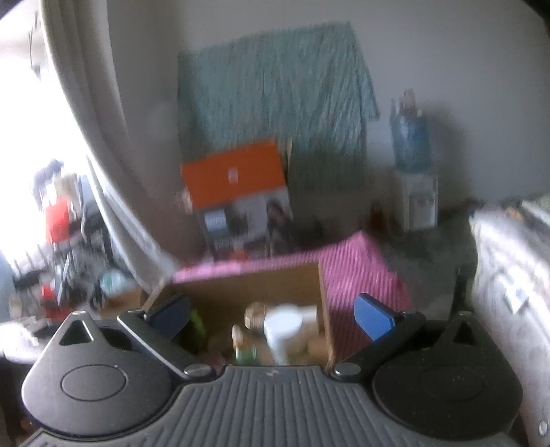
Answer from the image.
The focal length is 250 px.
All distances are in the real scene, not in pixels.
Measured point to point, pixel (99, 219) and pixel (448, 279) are 210.7 cm apart.
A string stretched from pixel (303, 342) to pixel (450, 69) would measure 195.0 cm.
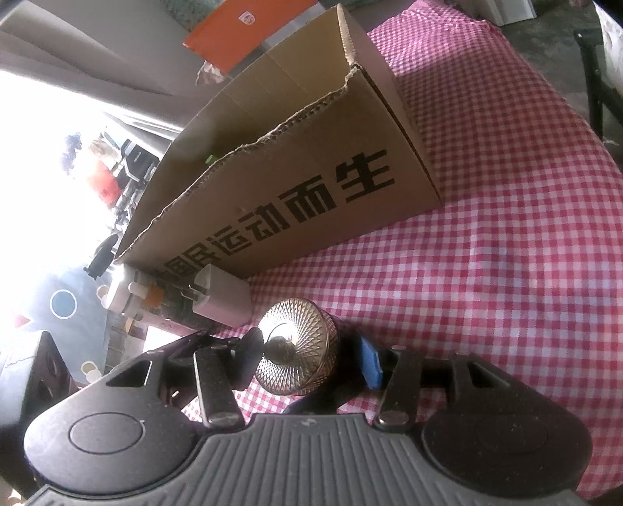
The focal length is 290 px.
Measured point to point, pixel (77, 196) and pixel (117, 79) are 127.7 cm apart.
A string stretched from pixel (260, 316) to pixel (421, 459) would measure 21.0 cm.
